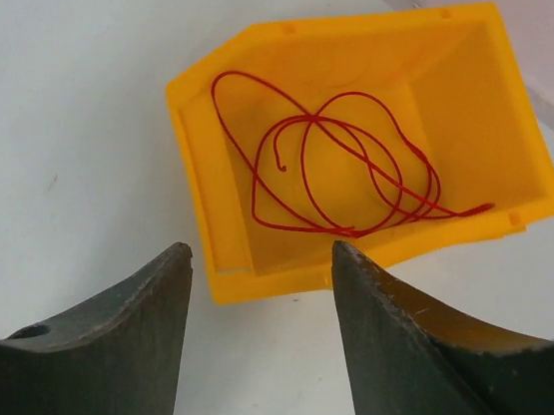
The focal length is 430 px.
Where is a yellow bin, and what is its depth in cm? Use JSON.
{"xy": [427, 59], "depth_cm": 25.9}
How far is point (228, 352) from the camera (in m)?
0.240
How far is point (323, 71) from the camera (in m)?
0.242
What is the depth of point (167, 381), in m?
0.108
